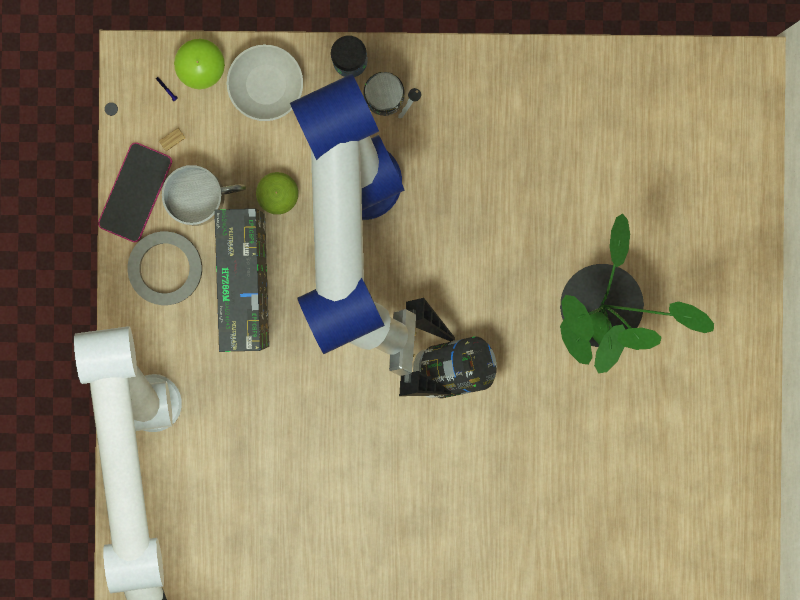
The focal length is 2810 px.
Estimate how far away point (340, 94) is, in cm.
387.4
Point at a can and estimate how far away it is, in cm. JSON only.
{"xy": [349, 56], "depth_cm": 413.7}
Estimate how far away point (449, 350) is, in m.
4.152
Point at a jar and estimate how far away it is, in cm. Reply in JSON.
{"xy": [384, 93], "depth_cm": 416.9}
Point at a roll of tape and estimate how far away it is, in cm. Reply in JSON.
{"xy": [138, 277], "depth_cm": 424.8}
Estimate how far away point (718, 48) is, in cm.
427.0
